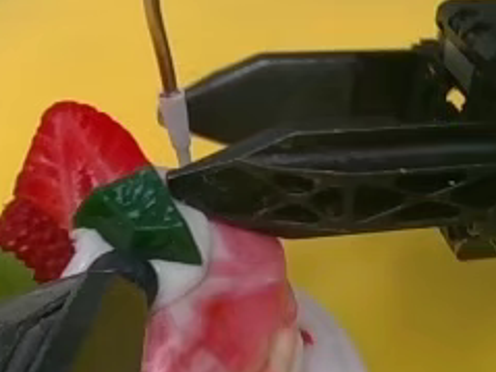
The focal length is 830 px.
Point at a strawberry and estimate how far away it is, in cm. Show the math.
Position in the image: (81, 150)
Edge pixels: (47, 212), (109, 116)
Span in the image = sqrt((109 - 47)^2 + (212 - 116)^2) = 114 px
Real span: about 2.7 cm
Depth = focal length * real span / span in the image = 830 * 2.7 / 114 = 19.7 cm
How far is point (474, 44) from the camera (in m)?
0.183
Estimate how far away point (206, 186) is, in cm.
16.6
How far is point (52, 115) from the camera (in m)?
0.187
